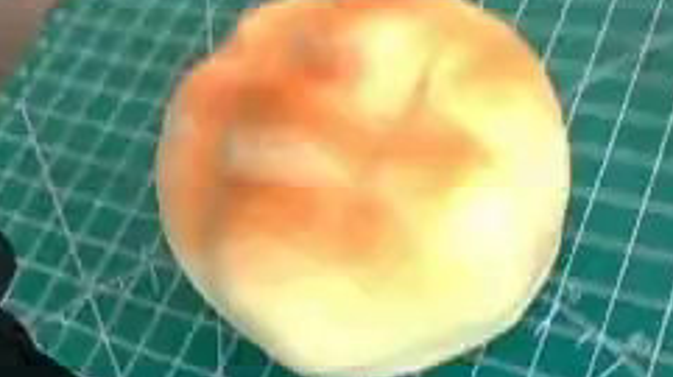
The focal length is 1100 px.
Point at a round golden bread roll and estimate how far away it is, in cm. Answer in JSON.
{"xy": [361, 174], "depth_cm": 18.1}
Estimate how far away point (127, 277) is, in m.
0.238
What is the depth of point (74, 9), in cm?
29.8
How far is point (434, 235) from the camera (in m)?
0.175
